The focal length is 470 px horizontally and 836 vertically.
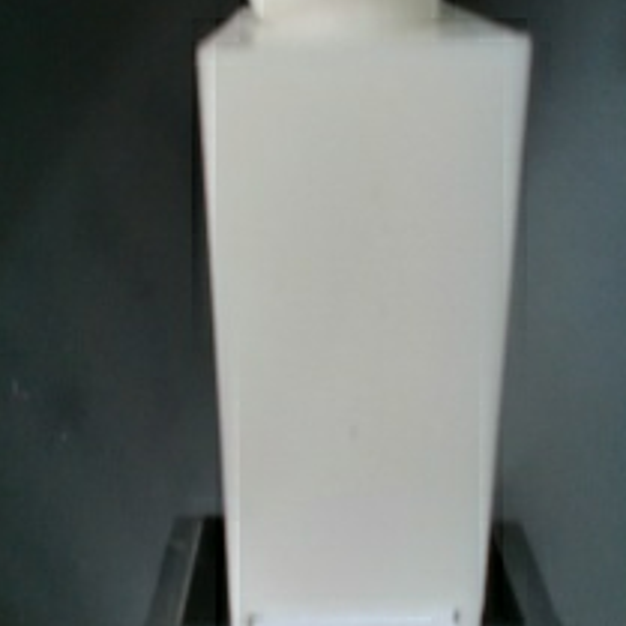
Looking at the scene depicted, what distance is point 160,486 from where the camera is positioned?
150 mm

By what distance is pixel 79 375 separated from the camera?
0.462ft

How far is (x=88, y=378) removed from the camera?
141mm

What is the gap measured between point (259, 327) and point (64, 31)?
86 mm

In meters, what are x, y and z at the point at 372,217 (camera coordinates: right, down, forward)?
(0.008, -0.007, 0.060)

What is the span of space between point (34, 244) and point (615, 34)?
0.500 feet

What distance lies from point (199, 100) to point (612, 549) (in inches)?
5.81

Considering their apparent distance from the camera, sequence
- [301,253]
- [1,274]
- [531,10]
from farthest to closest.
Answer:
[1,274] > [531,10] > [301,253]

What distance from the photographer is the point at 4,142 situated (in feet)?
0.406

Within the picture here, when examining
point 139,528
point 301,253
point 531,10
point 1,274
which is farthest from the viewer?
point 139,528

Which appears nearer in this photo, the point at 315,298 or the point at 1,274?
the point at 315,298

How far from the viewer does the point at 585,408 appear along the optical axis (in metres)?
0.139

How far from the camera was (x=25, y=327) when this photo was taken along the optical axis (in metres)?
0.137

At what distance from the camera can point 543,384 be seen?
0.137 m

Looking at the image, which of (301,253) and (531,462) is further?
(531,462)

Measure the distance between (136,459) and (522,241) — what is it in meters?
0.119

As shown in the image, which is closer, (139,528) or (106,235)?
(106,235)

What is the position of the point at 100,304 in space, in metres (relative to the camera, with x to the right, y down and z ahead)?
(-0.060, -0.001, 0.135)

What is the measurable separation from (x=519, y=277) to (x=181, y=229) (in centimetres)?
9.2

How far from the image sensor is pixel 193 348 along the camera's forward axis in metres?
0.137

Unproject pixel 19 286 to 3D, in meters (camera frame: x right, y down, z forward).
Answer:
(-0.082, -0.004, 0.134)

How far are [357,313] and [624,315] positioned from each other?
0.345 feet

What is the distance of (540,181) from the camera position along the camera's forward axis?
12.2 centimetres
